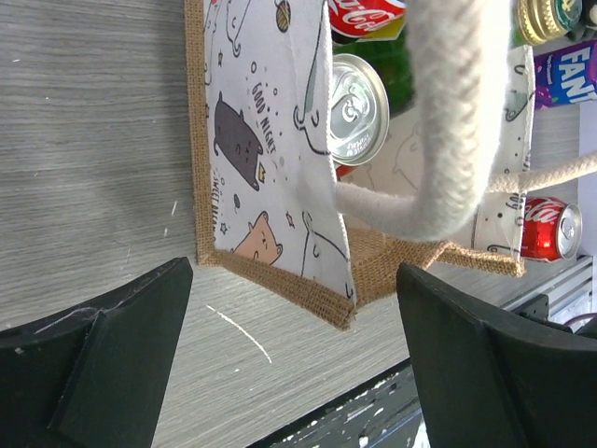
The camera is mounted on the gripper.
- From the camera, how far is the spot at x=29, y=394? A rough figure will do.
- Roughly 0.06 m from the viewpoint.
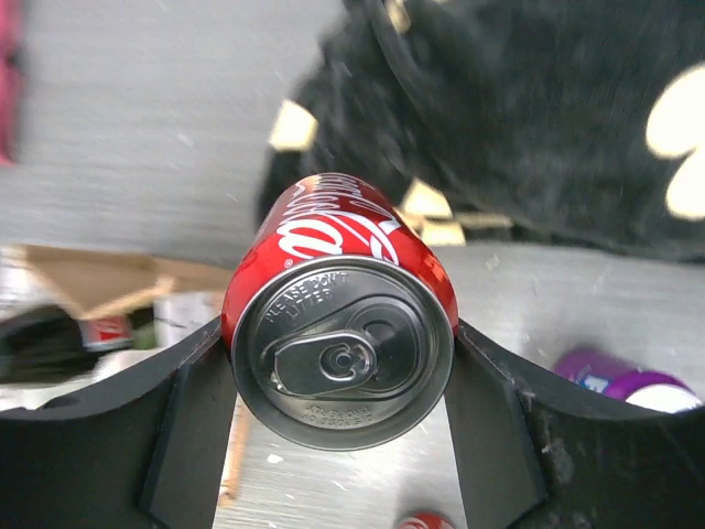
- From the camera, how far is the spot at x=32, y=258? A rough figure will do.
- Roughly 0.28 m from the viewpoint.
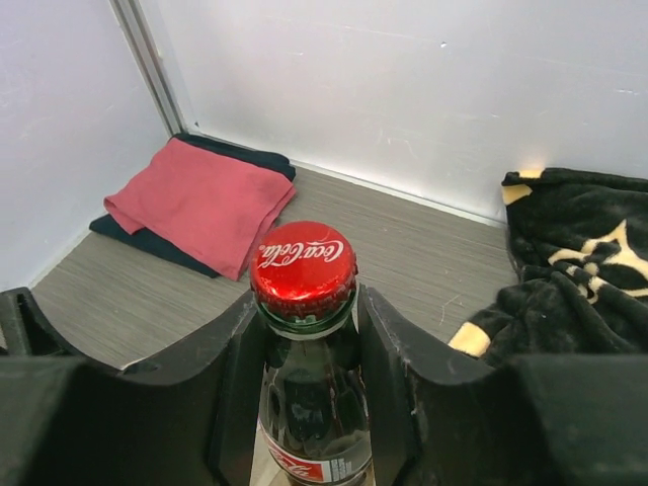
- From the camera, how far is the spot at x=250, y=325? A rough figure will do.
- Roughly 0.11 m from the viewpoint.
